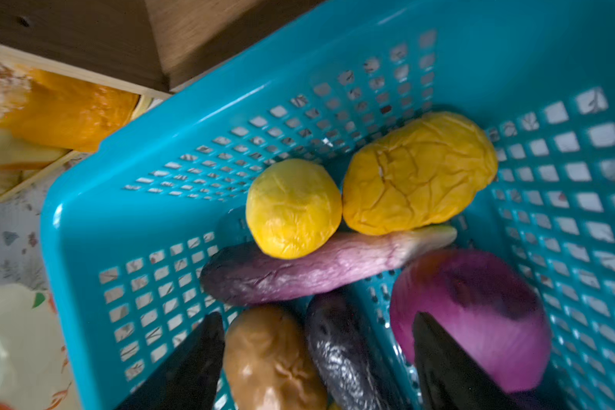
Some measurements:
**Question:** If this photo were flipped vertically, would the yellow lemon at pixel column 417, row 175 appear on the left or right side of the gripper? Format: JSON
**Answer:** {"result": "right"}

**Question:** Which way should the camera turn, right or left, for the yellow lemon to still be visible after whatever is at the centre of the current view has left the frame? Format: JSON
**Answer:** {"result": "right"}

